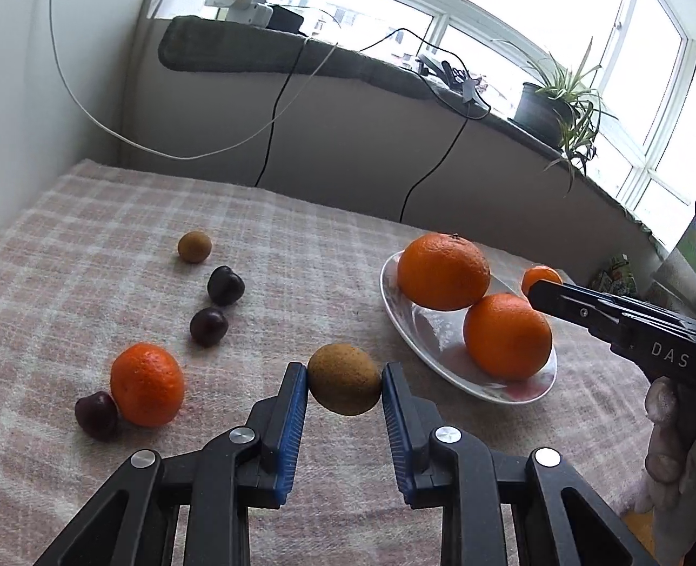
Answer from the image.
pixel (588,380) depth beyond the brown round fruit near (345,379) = 18.6 cm.
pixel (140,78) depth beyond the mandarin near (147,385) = 23.4 cm.
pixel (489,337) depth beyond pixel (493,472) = 16.4 cm.
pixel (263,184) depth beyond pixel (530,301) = 30.4 cm.
